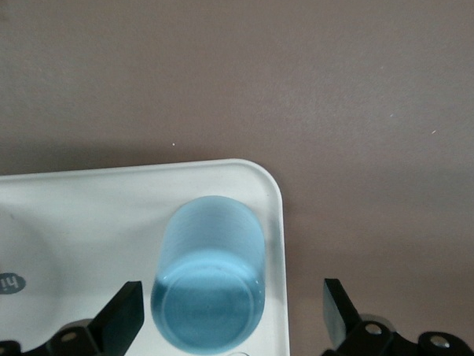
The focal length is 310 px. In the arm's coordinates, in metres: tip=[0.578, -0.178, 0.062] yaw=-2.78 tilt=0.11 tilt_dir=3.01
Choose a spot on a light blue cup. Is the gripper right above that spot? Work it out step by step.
Light blue cup: at (208, 293)
Going straight down, the gripper lands at: (234, 285)
Offset right in the picture ≈ -0.013 m
Offset up in the picture ≈ 0.008 m, after correcting for the viewing angle (in raw pixels, the point is below the landing spot)
Picture right, in the arm's axes = (cos(yaw), sin(yaw)) = (cos(-2.78), sin(-2.78)) = (-0.935, -0.354)
Picture up, in the arm's axes = (-sin(yaw), cos(yaw)) = (0.354, -0.935)
Move = offset right · picture right + offset up · picture up = -0.013 · (-0.935, -0.354) + 0.008 · (0.354, -0.935) = (0.015, -0.003) m
Goal = tip + move = (0.578, -0.178) + (0.015, -0.003) = (0.593, -0.181) m
Length of the move = √(0.015² + (-0.003)²) = 0.015 m
Lined up (within 0.02 m)? 0.015 < 0.02, so yes
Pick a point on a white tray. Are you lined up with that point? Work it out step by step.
White tray: at (81, 231)
Going straight down, the gripper lands at: (234, 285)
Offset right in the picture ≈ -0.106 m
Offset up in the picture ≈ 0.012 m
Picture right, in the arm's axes = (cos(yaw), sin(yaw)) = (cos(-2.78), sin(-2.78)) = (-0.935, -0.354)
Picture up, in the arm's axes = (-sin(yaw), cos(yaw)) = (0.354, -0.935)
Move = offset right · picture right + offset up · picture up = -0.106 · (-0.935, -0.354) + 0.012 · (0.354, -0.935) = (0.103, 0.026) m
Goal = tip + move = (0.578, -0.178) + (0.103, 0.026) = (0.681, -0.152) m
Length of the move = √(0.103² + 0.026²) = 0.106 m
Lined up (within 0.02 m)? 0.106 ≥ 0.02, so no
